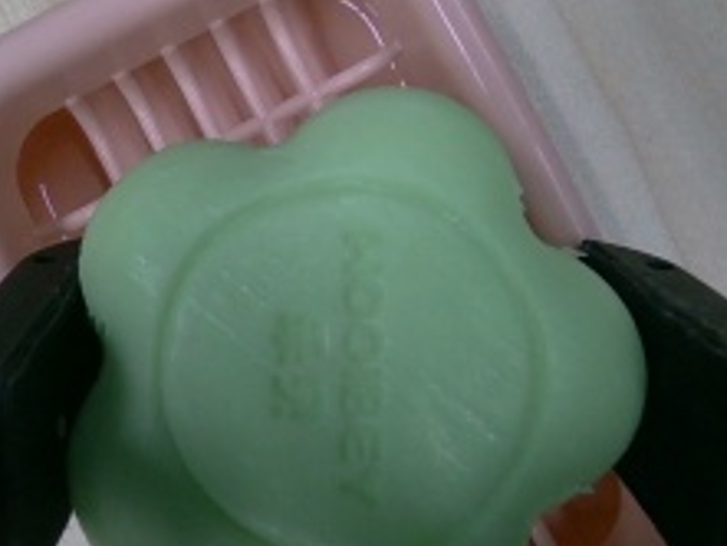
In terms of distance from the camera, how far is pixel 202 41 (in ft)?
0.36

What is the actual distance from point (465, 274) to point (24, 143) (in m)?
0.07

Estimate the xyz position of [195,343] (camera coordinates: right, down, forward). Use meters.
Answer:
(-0.016, 0.007, 0.068)

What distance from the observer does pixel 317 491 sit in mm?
70

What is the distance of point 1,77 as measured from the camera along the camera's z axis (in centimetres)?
9.5

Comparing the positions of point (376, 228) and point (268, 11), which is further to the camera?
point (268, 11)

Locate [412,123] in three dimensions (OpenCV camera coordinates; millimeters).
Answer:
(5, -16, 74)

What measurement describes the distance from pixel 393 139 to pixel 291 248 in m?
0.02

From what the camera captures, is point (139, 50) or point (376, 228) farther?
point (139, 50)

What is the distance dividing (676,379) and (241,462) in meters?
0.05

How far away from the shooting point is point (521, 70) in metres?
0.13

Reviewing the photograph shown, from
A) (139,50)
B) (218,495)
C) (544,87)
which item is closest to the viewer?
(218,495)

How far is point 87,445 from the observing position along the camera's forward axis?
0.241ft

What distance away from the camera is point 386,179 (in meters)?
0.07

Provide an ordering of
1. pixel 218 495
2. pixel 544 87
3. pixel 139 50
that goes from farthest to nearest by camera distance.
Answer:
pixel 544 87 > pixel 139 50 > pixel 218 495

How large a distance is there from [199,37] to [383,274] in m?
0.06

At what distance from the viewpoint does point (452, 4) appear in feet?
0.33

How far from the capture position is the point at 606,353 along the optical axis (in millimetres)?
76

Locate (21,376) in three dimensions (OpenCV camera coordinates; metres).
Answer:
(-0.032, 0.010, 0.064)

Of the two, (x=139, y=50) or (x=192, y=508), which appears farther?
(x=139, y=50)

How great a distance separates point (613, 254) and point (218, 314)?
2.02 inches

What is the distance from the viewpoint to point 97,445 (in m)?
0.07
